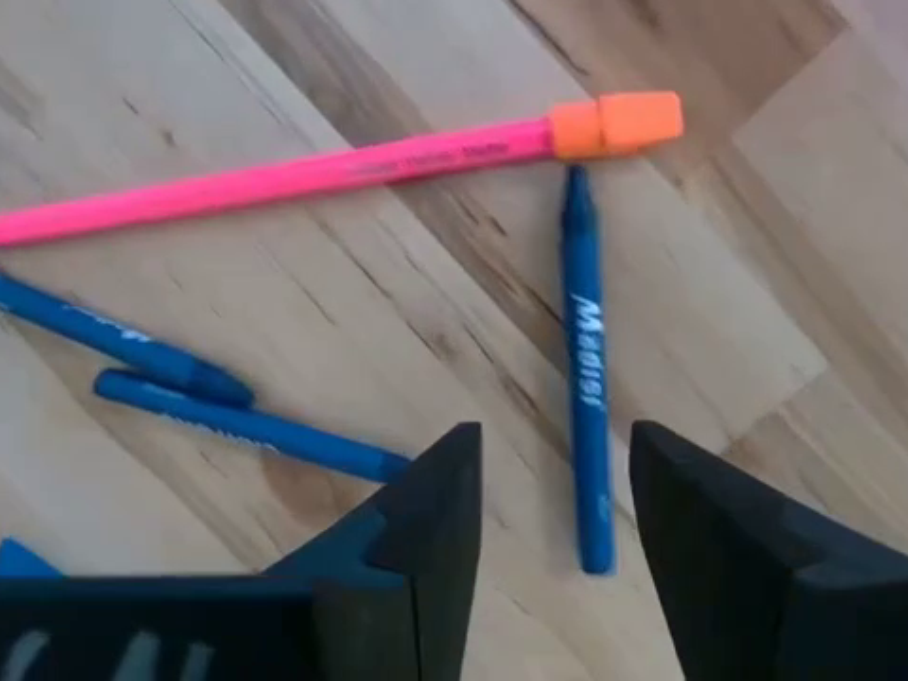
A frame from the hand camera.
Drawing a vertical divider line midway between the orange eraser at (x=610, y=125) and the blue crayon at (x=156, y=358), which side of it is the orange eraser on, right or left? right
In a mirrored copy of this image, which would be further left, the blue crayon or the orange eraser? the orange eraser
